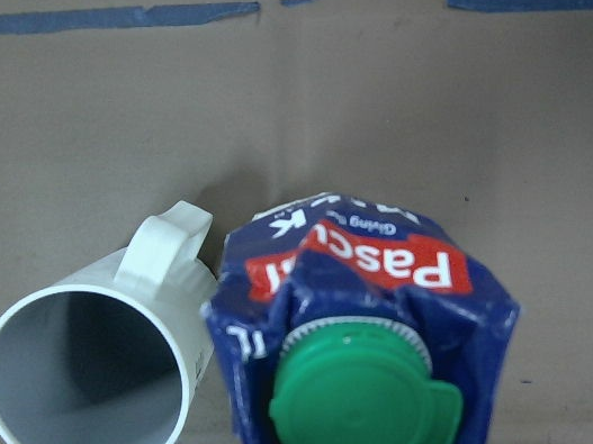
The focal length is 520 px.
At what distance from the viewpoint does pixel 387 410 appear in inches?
3.91

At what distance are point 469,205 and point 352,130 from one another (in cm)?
7.4

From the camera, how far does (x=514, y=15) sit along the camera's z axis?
10.18 inches

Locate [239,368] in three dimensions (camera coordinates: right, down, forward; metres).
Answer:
(-0.012, 0.030, 0.106)

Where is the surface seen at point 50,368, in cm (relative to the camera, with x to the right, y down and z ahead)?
(-11.1, 6.6, 23.6)

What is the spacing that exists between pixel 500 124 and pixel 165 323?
0.631 ft

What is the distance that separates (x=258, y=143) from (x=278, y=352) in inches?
7.09

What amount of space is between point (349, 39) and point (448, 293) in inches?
7.35

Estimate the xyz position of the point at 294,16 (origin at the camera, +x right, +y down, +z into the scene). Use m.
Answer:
(-0.001, -0.103, 0.263)

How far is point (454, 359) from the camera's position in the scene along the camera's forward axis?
0.11 metres

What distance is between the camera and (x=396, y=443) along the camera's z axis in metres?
0.10

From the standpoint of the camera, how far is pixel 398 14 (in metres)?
0.26

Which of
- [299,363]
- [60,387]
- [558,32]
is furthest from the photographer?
[558,32]

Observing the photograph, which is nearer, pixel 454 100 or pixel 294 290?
pixel 294 290

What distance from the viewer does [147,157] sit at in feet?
0.91

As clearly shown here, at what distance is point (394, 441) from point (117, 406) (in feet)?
0.64

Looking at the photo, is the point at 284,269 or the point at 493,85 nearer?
the point at 284,269

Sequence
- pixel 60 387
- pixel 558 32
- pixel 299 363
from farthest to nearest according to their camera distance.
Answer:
pixel 558 32 → pixel 60 387 → pixel 299 363

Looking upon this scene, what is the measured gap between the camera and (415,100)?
267mm

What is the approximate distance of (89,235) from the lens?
28.6 centimetres

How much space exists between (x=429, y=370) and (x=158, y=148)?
0.21 meters

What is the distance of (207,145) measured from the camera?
27.5 centimetres
